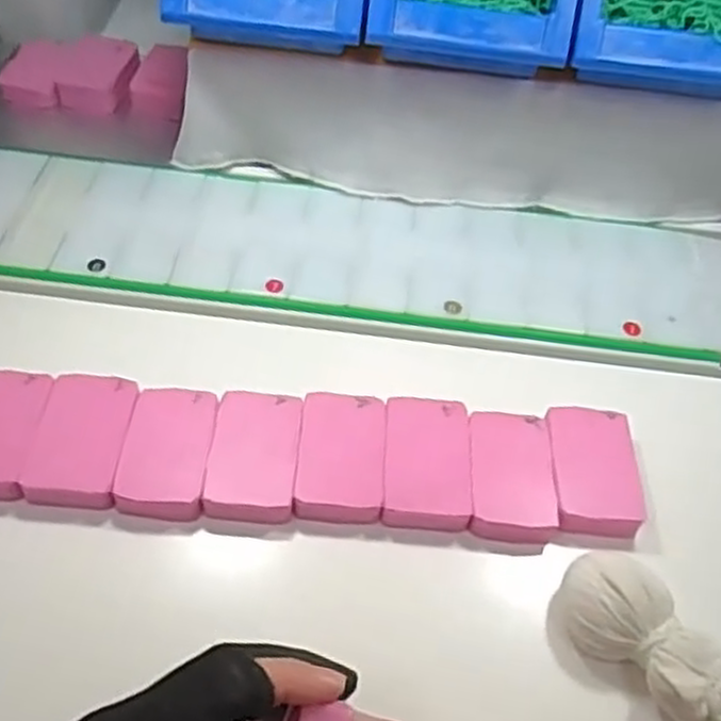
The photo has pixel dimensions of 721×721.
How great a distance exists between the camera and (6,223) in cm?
52.4

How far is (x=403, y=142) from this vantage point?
55.3 cm

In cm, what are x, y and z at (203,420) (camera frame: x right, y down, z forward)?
(-8.5, 3.2, 43.2)

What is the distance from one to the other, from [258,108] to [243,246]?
4.09 inches

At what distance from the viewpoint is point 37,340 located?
17.89 inches

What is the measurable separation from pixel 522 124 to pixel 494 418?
0.219 m

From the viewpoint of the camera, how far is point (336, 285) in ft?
1.692

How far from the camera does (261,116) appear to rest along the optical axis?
556 mm

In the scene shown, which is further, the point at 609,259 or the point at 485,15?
the point at 609,259

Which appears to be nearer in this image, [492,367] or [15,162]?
[492,367]

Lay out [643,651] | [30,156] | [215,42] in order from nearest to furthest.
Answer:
[643,651] < [215,42] < [30,156]

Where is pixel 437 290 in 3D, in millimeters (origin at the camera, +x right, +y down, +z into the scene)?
(50, -46, 520)

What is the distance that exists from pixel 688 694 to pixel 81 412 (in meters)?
0.324

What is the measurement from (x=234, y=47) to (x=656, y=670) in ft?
1.433

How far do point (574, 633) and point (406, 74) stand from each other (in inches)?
14.05

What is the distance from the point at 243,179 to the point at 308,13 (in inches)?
5.38

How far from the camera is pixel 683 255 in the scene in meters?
0.560

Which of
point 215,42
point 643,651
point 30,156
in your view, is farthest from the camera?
point 30,156

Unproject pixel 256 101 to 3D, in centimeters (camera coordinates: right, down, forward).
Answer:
(-7.2, -18.0, 54.9)

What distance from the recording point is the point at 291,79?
53.7 cm

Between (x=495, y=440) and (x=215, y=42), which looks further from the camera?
(x=215, y=42)

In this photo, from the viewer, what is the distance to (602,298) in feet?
1.720

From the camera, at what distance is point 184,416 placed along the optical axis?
1.420 ft
